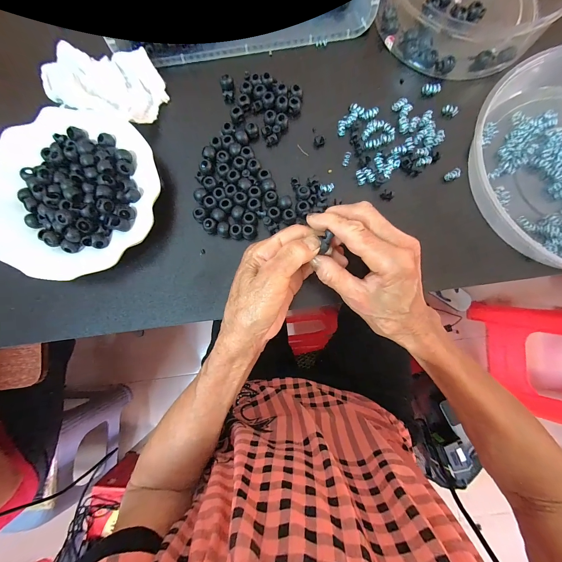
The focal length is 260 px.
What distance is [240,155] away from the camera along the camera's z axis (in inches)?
11.00

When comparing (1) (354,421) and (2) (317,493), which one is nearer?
(2) (317,493)

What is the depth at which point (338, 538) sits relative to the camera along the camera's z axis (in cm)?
17.4

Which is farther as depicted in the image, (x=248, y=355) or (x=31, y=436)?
(x=31, y=436)

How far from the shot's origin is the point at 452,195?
298 millimetres

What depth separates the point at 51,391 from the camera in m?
0.644

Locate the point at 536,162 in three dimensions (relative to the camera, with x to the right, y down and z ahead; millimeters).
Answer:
(271, -126, 275)

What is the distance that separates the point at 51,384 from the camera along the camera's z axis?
2.114ft

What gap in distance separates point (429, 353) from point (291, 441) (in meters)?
0.169

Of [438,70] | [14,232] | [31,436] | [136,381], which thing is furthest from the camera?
[136,381]

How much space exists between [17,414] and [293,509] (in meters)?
0.712

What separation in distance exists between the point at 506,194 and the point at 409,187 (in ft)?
0.304

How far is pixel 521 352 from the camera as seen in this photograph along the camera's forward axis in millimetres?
799

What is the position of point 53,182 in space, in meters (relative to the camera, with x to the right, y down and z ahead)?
(-0.226, -0.098, 0.257)

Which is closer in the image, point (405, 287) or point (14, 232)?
point (405, 287)

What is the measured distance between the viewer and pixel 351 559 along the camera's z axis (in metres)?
0.160

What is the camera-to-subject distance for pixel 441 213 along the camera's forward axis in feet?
1.017

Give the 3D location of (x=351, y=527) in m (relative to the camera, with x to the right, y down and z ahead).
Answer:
(0.049, 0.172, 0.181)

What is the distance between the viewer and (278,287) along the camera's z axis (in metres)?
0.199

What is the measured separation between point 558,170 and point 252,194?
12.63 inches

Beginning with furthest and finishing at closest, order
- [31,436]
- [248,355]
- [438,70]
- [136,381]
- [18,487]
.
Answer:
[136,381] > [31,436] > [18,487] > [438,70] > [248,355]

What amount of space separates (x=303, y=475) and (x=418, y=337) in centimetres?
15.3

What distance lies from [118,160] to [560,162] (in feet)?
1.513
